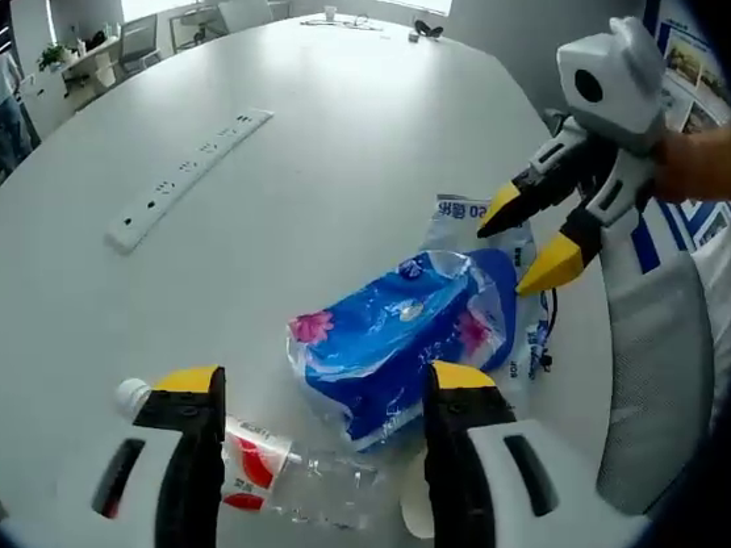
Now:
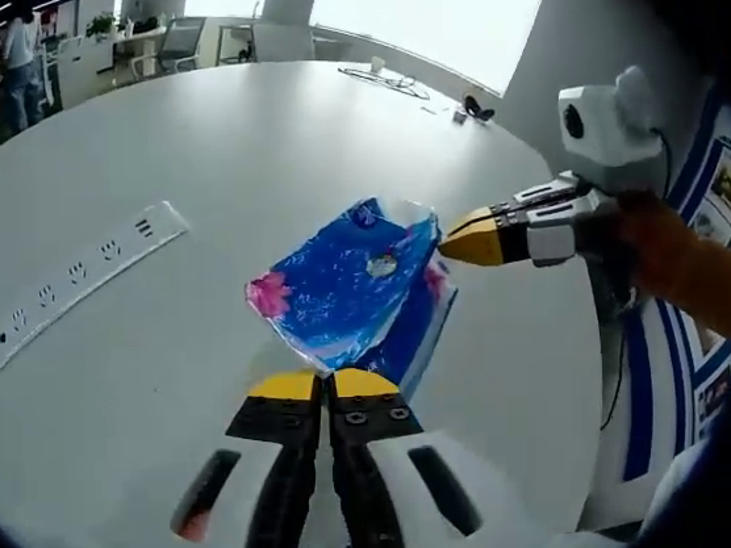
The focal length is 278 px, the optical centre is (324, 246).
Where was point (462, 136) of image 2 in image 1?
[421, 54]
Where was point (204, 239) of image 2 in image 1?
[287, 116]
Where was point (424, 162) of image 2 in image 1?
[394, 68]
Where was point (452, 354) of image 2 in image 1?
[447, 144]
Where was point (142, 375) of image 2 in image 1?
[288, 169]
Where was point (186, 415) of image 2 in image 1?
[323, 177]
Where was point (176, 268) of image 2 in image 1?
[279, 129]
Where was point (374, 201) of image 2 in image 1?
moved
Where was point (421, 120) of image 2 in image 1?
[383, 48]
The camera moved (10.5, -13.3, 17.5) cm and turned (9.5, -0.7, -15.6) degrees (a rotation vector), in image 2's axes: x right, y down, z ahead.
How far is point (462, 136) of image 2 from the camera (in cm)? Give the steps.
In image 1: (421, 54)
Lens distortion: too large to triangulate
Estimated depth ~ 72.5 cm
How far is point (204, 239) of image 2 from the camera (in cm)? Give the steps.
In image 1: (287, 116)
Lens distortion: too large to triangulate
Estimated depth ~ 24.1 cm
